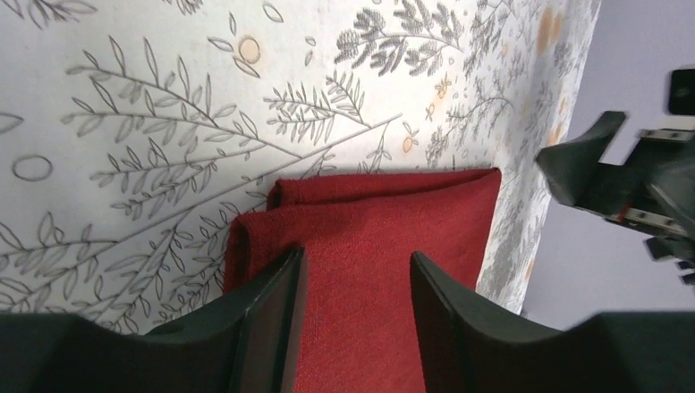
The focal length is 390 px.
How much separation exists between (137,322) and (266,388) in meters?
0.046

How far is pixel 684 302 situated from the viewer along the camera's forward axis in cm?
57.8

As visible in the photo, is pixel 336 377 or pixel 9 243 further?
pixel 336 377

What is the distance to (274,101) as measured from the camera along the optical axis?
0.418ft

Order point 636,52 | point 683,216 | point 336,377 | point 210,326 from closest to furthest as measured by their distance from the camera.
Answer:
point 210,326 < point 336,377 < point 683,216 < point 636,52

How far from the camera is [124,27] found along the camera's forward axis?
8.9cm

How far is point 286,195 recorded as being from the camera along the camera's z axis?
13.9 cm

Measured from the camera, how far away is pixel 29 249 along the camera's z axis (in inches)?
3.39

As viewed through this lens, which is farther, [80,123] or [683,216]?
[683,216]

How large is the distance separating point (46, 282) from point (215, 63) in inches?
2.69

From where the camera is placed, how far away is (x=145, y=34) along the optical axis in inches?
3.66

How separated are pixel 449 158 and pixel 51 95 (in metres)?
0.211

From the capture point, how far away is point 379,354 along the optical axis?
0.233 m

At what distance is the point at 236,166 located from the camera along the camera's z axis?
123 mm

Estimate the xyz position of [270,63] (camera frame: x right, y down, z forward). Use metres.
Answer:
(-0.024, -0.042, 0.123)

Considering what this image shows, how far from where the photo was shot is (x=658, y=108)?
53.2 cm

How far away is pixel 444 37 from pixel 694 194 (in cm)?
21.0

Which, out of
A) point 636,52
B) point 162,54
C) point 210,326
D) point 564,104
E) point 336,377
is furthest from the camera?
point 636,52

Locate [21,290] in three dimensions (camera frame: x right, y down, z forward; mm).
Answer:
(-73, 21, 87)

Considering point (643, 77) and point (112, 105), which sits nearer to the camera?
point (112, 105)

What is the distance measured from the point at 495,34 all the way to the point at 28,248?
0.269 m

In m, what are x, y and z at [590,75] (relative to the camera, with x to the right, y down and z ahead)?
(0.370, -0.184, 0.571)
